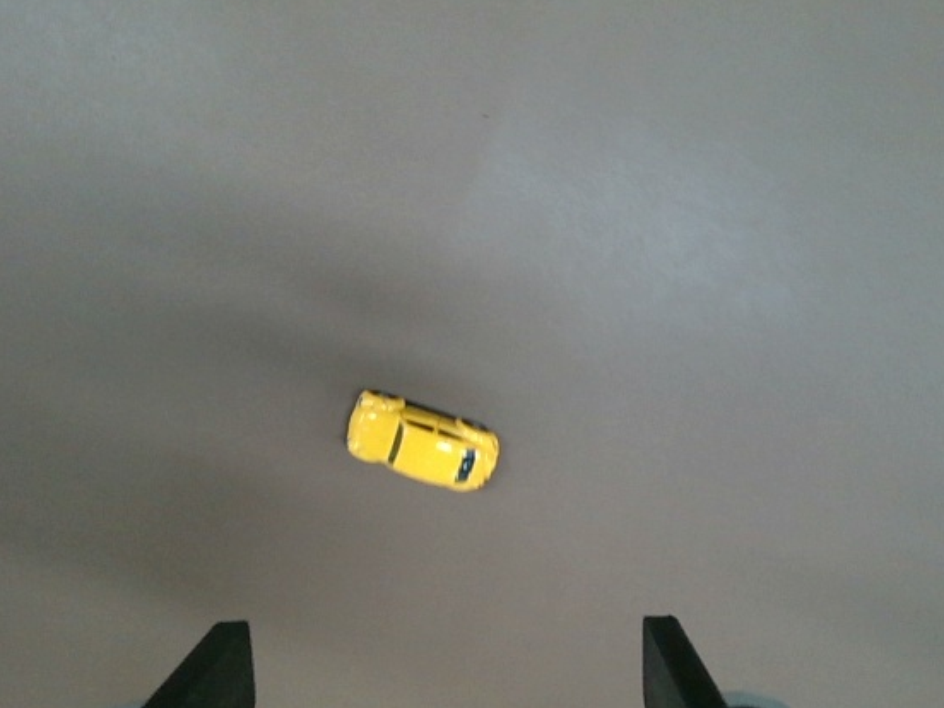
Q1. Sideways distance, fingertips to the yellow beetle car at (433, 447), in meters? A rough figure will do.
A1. Left by 0.03 m.

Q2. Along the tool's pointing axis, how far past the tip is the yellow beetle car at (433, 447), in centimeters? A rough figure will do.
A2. 28 cm.

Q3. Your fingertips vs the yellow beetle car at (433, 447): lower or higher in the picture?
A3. Lower.

